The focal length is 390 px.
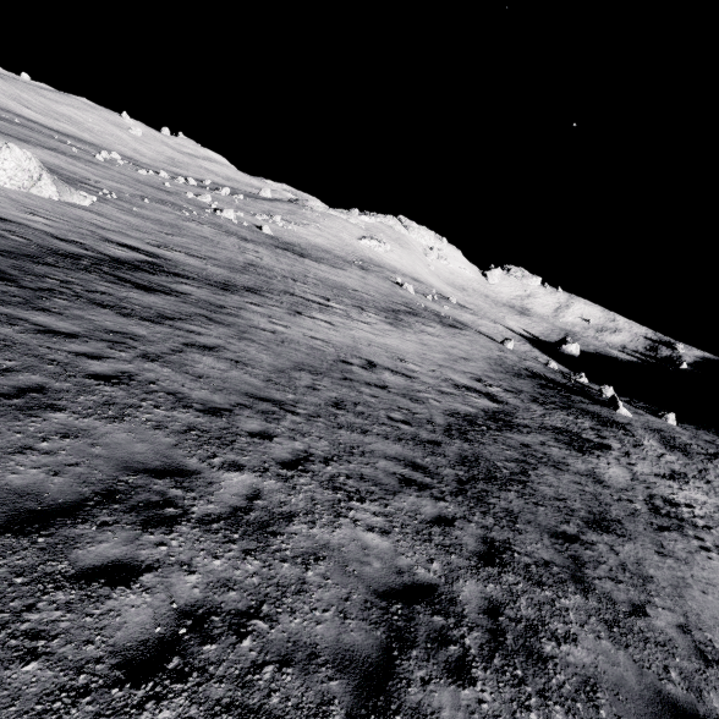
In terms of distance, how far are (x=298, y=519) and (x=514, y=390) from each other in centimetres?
2225

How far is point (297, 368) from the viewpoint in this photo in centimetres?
1338

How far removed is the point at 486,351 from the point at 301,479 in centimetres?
3290

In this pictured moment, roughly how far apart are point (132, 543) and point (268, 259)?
107 ft

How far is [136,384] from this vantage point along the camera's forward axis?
8126 mm

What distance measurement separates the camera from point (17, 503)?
453cm

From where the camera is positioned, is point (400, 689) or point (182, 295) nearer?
point (400, 689)

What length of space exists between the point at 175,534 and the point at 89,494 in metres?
1.22

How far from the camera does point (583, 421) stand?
24079mm

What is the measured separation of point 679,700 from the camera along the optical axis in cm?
590

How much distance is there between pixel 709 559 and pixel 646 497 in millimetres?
3922

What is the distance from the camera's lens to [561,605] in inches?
273

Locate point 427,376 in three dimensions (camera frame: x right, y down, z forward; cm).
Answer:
(347, 82, 1995)

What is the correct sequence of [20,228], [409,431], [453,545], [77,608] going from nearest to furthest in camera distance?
[77,608], [453,545], [409,431], [20,228]

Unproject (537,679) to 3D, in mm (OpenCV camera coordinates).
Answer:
(2324, 4166, 5206)

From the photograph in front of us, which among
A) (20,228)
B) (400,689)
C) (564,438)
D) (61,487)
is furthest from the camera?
(564,438)

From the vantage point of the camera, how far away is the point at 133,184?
46830 millimetres

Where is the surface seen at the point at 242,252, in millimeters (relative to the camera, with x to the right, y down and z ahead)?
(-9919, -9127, 33129)

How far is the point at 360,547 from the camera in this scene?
6276 mm

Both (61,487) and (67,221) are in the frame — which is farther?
(67,221)

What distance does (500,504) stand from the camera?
32.3 feet

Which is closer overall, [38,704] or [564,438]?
[38,704]

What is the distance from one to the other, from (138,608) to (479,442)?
11798 mm
